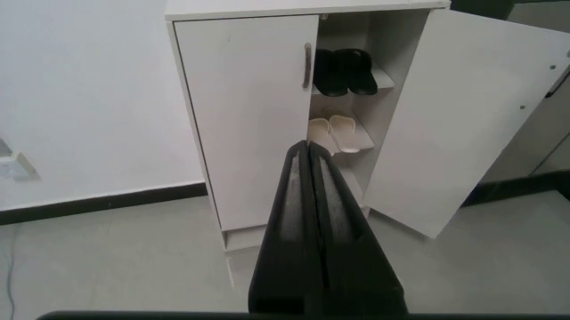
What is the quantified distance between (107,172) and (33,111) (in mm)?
285

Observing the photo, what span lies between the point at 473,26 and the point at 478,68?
3.32 inches

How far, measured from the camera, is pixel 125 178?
1.045 m

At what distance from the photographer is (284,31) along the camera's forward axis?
507 millimetres

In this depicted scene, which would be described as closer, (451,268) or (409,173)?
(409,173)

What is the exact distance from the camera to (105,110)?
2.775 feet

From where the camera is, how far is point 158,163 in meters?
1.028

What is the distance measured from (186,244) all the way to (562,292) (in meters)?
1.329

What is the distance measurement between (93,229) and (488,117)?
4.182 ft

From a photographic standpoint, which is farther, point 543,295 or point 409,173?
point 543,295

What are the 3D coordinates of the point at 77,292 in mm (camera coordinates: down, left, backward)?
(416, 657, -921)

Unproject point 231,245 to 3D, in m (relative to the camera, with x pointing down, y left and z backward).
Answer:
(0.290, 0.184, -1.019)

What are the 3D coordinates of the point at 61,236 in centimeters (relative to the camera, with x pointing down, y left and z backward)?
(26.4, 80.6, -104.5)

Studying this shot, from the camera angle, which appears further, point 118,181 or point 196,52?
point 118,181

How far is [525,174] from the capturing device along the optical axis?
1184 millimetres

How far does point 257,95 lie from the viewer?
0.586 m

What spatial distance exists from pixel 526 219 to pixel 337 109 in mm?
929

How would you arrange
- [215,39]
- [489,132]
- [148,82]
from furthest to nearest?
[148,82]
[489,132]
[215,39]

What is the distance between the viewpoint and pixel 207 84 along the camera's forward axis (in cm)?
53.8

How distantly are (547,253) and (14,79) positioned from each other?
1810 mm

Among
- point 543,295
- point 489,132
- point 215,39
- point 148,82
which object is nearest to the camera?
point 215,39

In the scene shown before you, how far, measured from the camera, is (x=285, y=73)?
566 millimetres

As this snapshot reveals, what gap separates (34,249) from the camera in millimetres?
1010
